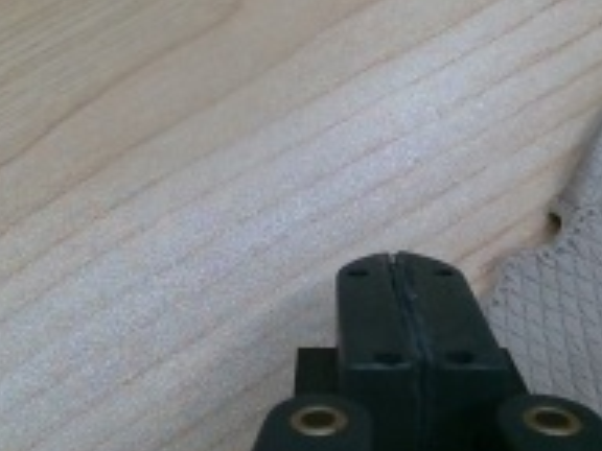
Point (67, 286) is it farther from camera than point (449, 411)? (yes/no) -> Yes
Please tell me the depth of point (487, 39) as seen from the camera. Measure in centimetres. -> Roughly 13.8 cm
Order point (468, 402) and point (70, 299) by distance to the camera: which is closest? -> Point (468, 402)
